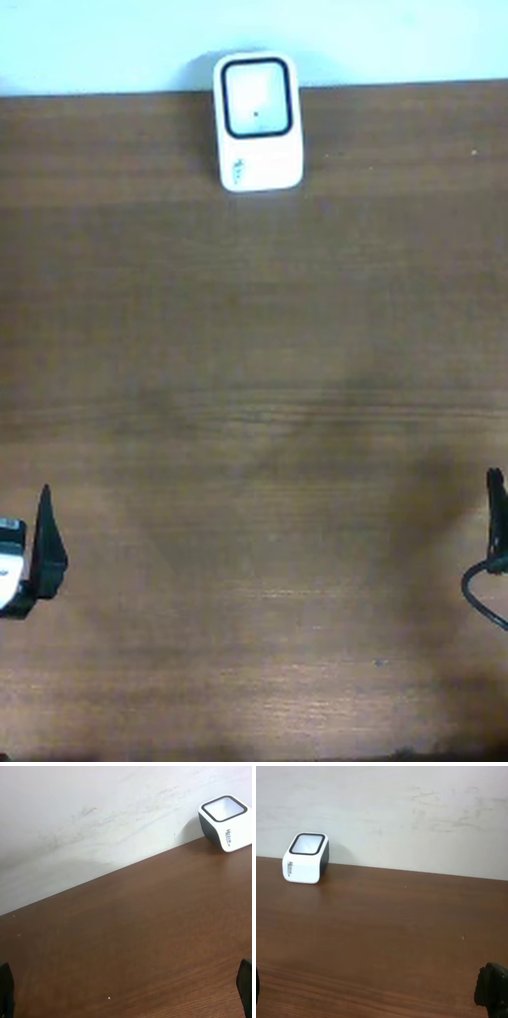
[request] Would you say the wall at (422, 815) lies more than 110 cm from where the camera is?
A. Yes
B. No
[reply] B.
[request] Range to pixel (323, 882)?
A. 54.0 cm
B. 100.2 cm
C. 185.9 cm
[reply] A.
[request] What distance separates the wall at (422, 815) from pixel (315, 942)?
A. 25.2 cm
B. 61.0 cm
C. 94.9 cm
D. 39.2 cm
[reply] D.
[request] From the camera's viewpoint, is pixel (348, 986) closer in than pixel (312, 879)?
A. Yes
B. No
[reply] A.
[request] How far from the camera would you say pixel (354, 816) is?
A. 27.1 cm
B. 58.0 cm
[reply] B.
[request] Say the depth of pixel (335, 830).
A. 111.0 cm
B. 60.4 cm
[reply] B.
